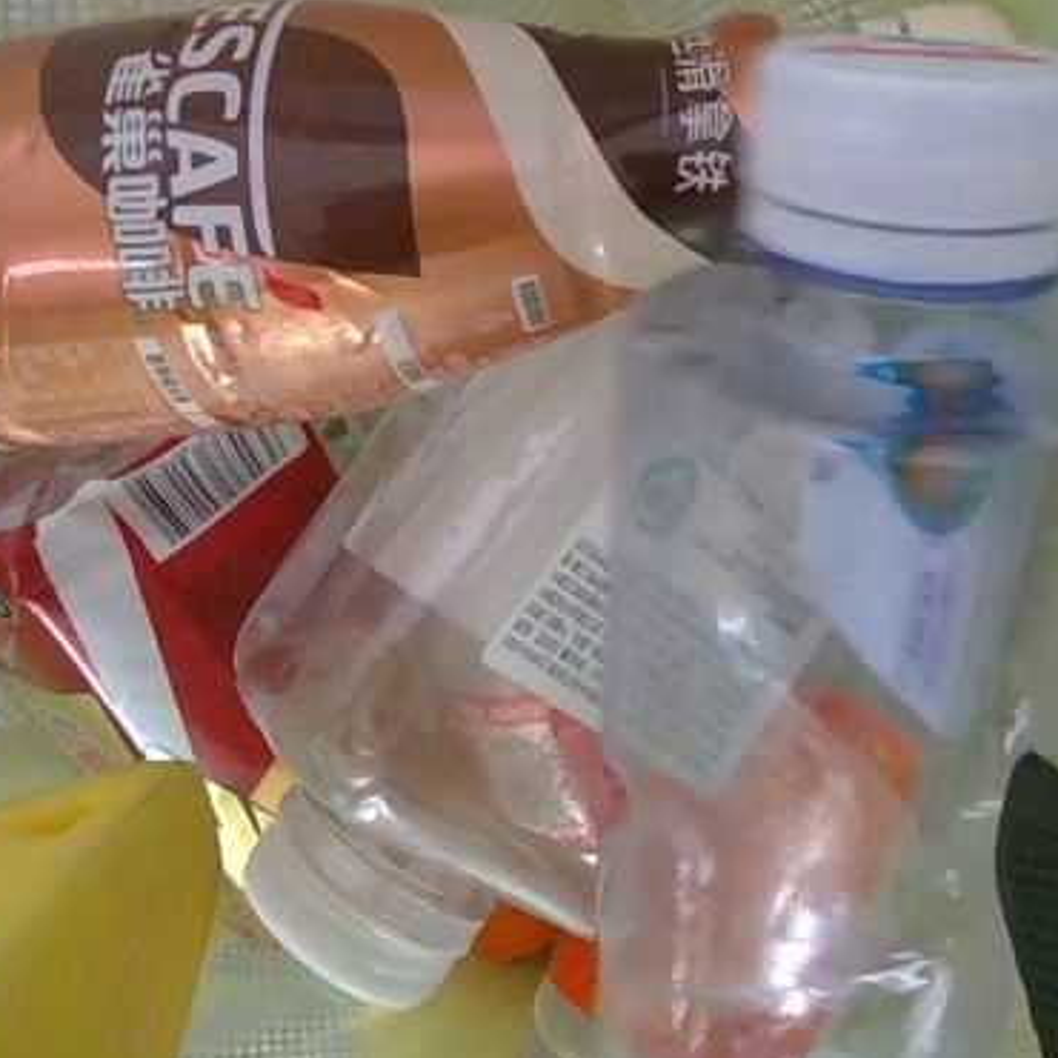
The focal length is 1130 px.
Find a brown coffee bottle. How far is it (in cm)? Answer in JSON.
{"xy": [175, 204], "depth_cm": 13.3}
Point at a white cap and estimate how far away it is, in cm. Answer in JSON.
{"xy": [919, 167], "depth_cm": 11.3}
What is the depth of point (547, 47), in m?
0.139
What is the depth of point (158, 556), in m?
0.187
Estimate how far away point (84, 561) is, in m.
0.180
